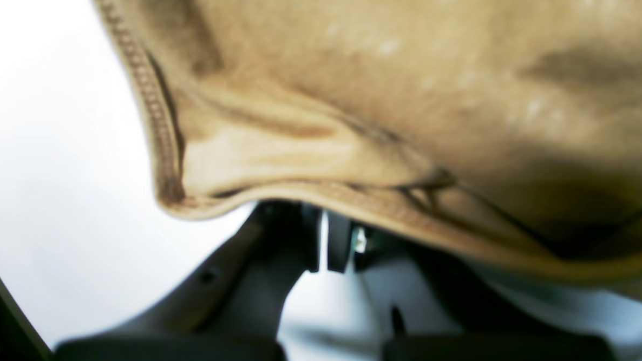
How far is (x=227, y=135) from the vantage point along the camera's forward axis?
4.05 inches

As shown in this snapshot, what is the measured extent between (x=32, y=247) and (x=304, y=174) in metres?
0.199

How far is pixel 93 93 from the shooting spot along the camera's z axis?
12.3 cm

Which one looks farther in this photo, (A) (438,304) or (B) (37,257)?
(B) (37,257)

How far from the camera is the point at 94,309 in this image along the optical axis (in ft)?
0.623

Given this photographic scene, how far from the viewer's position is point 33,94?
0.133 metres

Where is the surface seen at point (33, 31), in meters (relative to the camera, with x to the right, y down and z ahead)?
(-0.115, -0.060, 0.121)

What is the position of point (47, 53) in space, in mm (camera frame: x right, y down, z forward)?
(-111, -52, 123)

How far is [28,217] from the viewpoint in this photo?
17.3 centimetres

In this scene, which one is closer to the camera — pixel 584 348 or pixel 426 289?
pixel 584 348

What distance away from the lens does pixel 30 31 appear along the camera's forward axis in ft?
0.399

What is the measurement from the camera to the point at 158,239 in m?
0.143

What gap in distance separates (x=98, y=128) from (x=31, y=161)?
0.055 metres

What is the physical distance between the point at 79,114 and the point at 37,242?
0.352ft

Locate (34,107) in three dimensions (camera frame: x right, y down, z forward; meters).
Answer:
(-0.128, -0.033, 0.136)

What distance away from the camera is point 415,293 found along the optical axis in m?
0.065

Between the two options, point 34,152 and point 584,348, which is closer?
point 584,348

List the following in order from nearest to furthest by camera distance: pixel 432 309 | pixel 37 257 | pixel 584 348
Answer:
1. pixel 584 348
2. pixel 432 309
3. pixel 37 257

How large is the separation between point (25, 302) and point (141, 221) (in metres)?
0.175

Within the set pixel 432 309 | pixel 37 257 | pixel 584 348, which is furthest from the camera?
pixel 37 257

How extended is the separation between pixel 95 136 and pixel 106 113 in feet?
0.049

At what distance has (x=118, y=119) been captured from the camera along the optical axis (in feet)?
0.408

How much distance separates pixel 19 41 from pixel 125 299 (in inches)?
5.31
